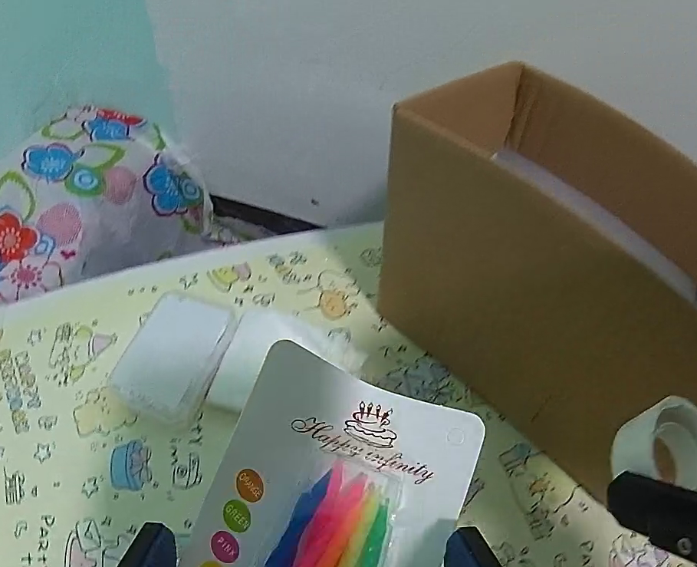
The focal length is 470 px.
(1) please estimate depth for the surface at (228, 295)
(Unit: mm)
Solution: The depth is 333 mm.
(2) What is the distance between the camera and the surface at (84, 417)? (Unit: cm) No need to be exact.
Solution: Maybe 27 cm.
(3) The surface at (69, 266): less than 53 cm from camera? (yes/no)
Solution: Yes.
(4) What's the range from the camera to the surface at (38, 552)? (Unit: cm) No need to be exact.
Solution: 20 cm, roughly.
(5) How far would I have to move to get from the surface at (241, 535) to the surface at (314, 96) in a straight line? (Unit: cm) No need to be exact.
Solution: I'd say 41 cm.
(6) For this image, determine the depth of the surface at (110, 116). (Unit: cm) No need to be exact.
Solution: Approximately 48 cm.
